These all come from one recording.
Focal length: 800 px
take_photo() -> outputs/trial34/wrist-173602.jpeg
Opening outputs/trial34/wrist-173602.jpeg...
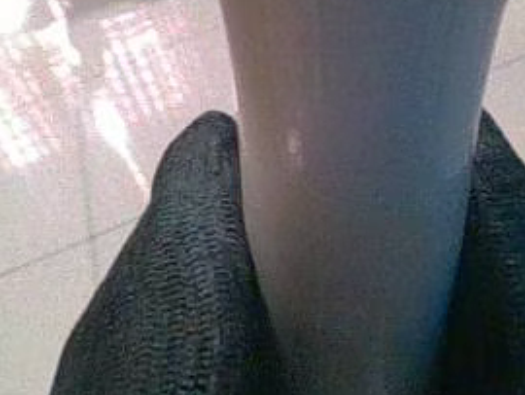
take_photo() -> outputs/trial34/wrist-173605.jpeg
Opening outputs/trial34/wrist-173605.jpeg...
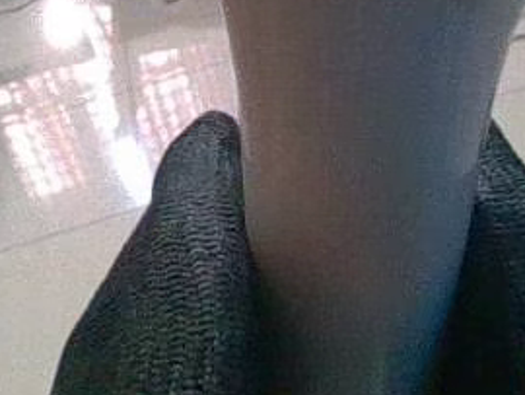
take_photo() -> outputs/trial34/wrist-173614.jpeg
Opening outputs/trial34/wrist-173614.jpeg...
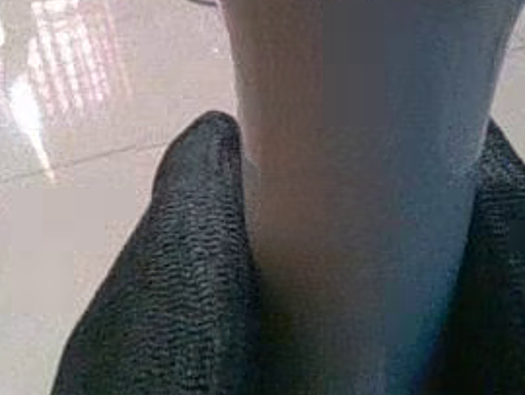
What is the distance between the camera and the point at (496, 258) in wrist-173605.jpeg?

Approx. 2.7 in

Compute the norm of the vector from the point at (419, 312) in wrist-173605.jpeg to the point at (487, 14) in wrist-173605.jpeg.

Approx. 1.0 in

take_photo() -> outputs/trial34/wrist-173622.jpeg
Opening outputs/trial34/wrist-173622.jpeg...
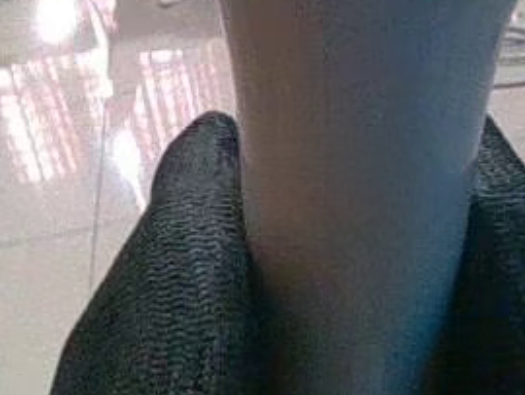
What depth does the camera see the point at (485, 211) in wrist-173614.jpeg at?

Approx. 2.8 in

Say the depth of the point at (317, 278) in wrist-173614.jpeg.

Approx. 2.6 in

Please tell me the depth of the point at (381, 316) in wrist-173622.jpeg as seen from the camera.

Approx. 2.6 in

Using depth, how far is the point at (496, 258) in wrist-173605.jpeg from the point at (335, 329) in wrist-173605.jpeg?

Approx. 0.6 in

